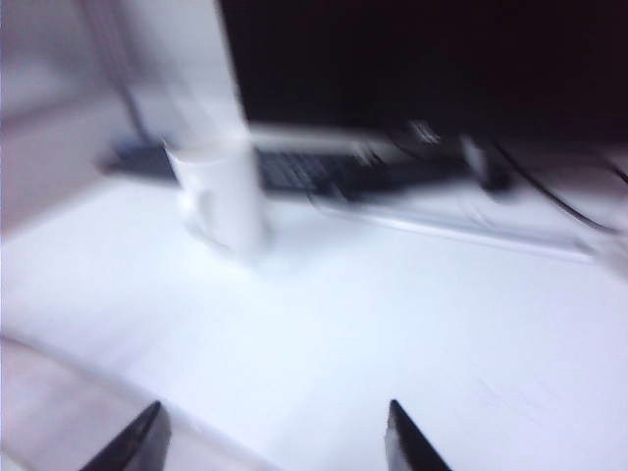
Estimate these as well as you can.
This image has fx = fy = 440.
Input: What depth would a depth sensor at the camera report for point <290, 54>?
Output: 0.552 meters.
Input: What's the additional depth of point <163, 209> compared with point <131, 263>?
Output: 0.116 meters.
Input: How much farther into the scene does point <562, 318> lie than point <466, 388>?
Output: 0.048 meters.
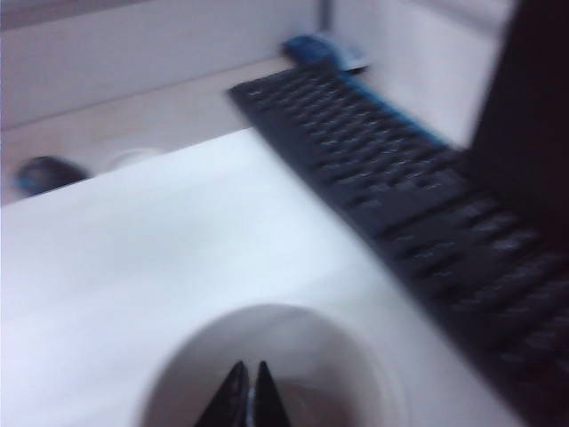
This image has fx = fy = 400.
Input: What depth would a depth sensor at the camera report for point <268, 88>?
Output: 0.479 meters.
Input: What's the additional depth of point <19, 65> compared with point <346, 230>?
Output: 0.201 meters.
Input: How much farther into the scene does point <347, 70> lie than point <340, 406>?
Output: 0.374 meters.
